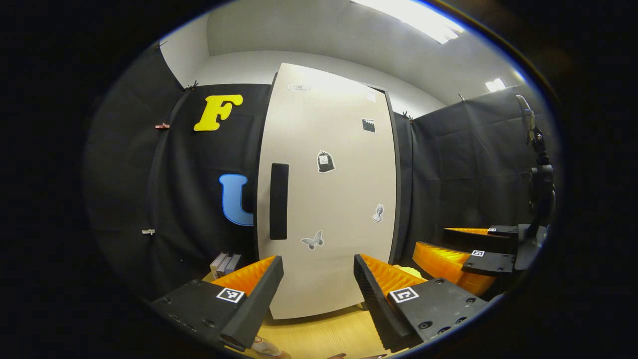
Prompt: ok so the spot at pixel (228, 283) and the tall beige cabinet door @ (328, 200), which one is further away from the camera in this shot
Response: the tall beige cabinet door @ (328, 200)

Prompt: Order the spot at pixel (446, 243) and the spot at pixel (341, 139) by distance to the camera: which is closest?
Response: the spot at pixel (341, 139)

Prompt: From the camera's viewpoint, is the spot at pixel (221, 193) closer in than the spot at pixel (267, 176)? Reply YES or NO.
Response: NO

Prompt: Find the depth of the spot at pixel (209, 126).
Response: about 75.1 centimeters

Prompt: What's the depth to the spot at pixel (446, 152)?
Response: about 84.6 centimeters

Prompt: How far would I have to move to get from the tall beige cabinet door @ (328, 200) to the spot at pixel (446, 152) in a straight line?
Response: about 104.5 centimeters

